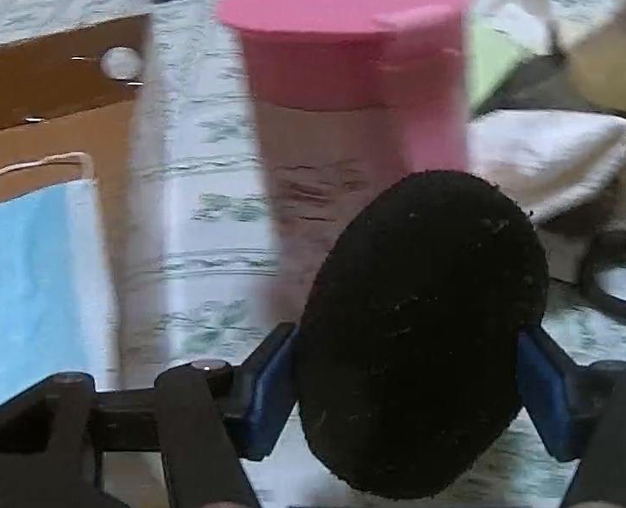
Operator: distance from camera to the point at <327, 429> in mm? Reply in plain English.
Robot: The depth of the point at <327, 429> is 137 millimeters.
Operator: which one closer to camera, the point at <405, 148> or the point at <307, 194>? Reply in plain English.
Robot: Checking the point at <405, 148> against the point at <307, 194>, the one with less depth is the point at <405, 148>.
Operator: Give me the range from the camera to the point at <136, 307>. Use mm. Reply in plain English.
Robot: Measured from the camera, the point at <136, 307> is 217 millimeters away.
